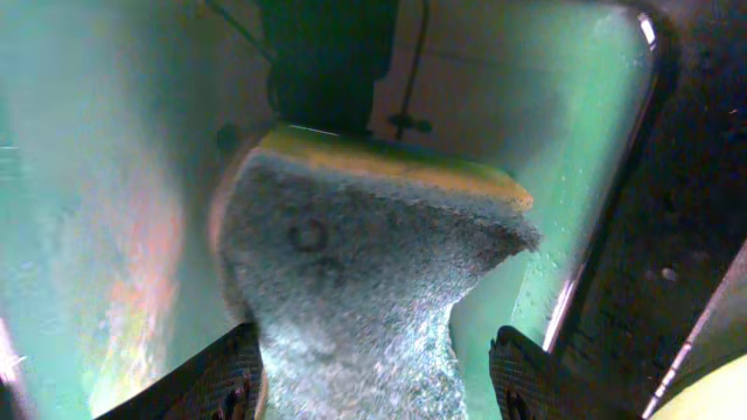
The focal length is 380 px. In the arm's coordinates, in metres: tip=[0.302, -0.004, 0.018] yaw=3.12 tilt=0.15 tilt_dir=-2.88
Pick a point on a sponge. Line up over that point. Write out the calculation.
Sponge: at (363, 257)
Spot straight below the gripper: (372, 344)
Gap right in the image ≈ -0.003 m
Gap up in the image ≈ 0.029 m
Image right, in the arm's axes = (cos(yaw), sin(yaw)) = (cos(3.12), sin(3.12)) = (-1.000, 0.022)
Image up, in the arm's axes = (-sin(yaw), cos(yaw)) = (-0.022, -1.000)
Move = gap right · image right + gap up · image up = -0.003 · (-1.000, 0.022) + 0.029 · (-0.022, -1.000) = (0.002, -0.029) m
New position = tip + move = (0.302, -0.004) + (0.002, -0.029) = (0.304, -0.033) m
Length of the move = √(0.002² + (-0.029)²) = 0.029 m
Lined up to begin with (within 0.02 m)? 0.029 ≥ 0.02, so no
